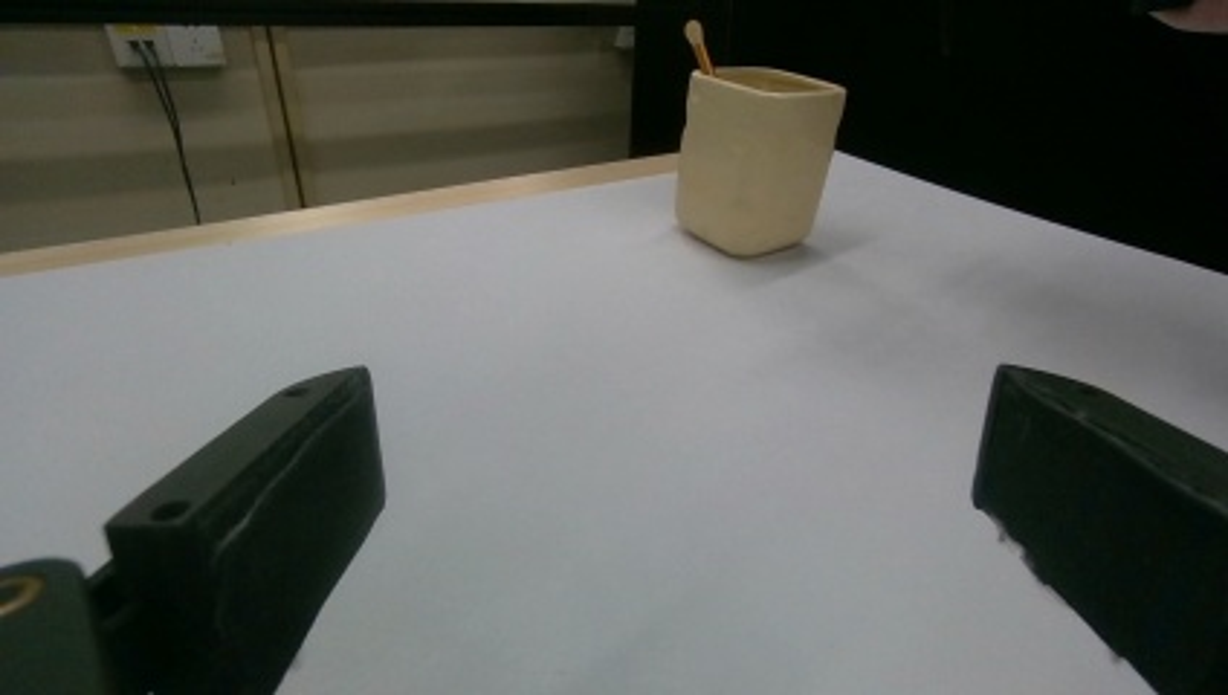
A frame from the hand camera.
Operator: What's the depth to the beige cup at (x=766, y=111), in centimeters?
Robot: 37.6 cm
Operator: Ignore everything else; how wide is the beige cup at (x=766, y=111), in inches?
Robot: 3.8 in
